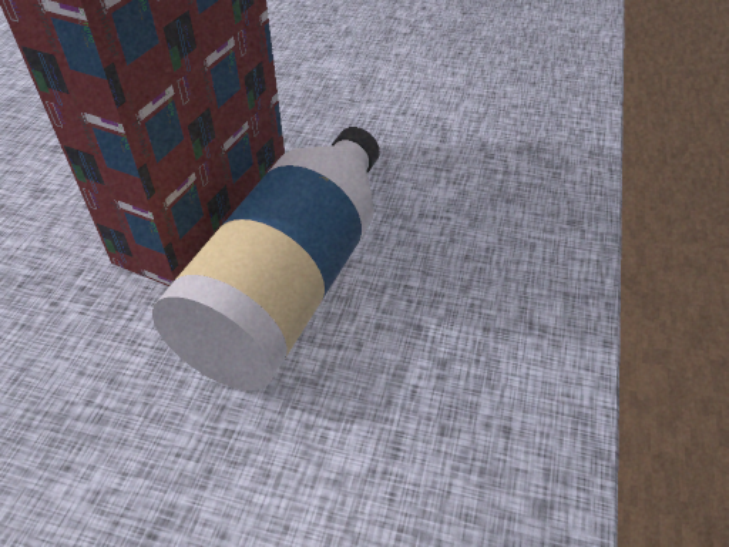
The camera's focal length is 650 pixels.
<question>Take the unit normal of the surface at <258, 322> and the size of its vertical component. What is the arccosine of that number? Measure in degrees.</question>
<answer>49°.</answer>
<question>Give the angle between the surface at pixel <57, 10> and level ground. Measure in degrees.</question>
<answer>90°.</answer>
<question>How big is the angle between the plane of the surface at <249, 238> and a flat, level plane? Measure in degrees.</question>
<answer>1°.</answer>
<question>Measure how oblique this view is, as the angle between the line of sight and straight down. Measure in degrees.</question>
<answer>43°.</answer>
